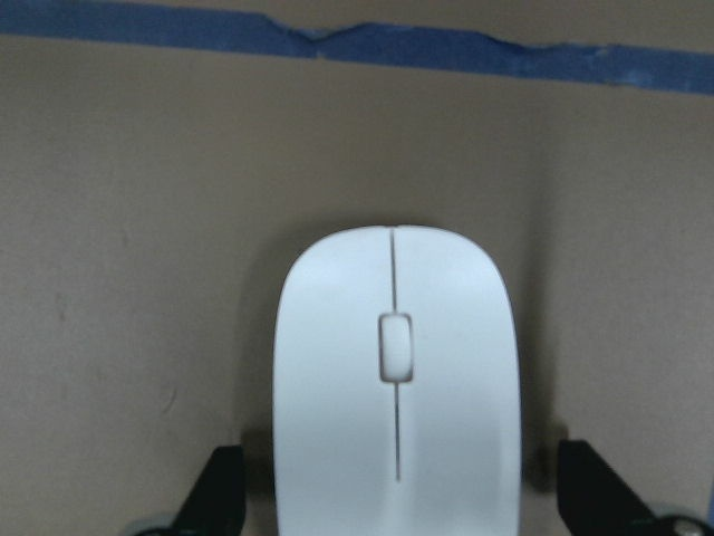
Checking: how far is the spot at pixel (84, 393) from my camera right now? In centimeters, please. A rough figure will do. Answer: ~15 cm
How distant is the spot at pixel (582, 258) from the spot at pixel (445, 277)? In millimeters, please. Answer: ~42 mm
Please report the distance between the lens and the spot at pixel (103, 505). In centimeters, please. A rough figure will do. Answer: ~15 cm
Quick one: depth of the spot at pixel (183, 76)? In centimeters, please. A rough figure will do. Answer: ~13 cm
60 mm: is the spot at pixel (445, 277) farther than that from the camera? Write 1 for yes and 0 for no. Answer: 1
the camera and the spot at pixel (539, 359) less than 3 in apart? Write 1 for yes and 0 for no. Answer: 0
